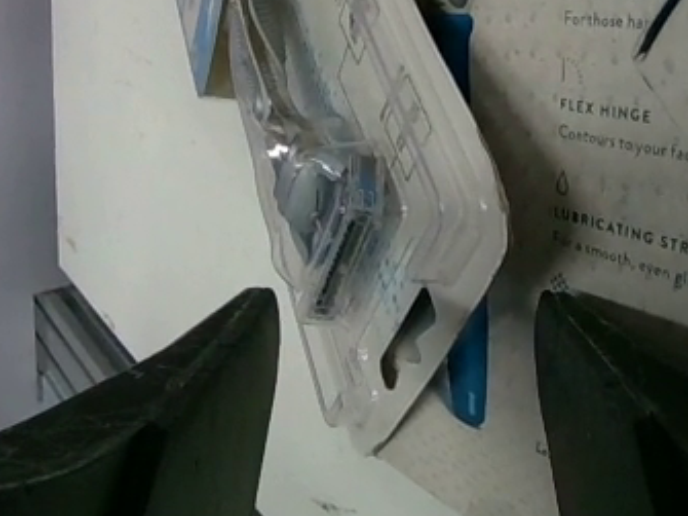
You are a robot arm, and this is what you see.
1. Report the distance the Gillette blister pack @ (374, 171) lies ahead of the fingertips along the gripper's heading. Give it in centimetres. Format: JSON
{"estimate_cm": 3.7}
2. Sideways, where's the Gillette blister pack @ (374, 171) compared to the fingertips? Give it in centimetres. Format: JSON Positive means right.
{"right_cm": -0.4}
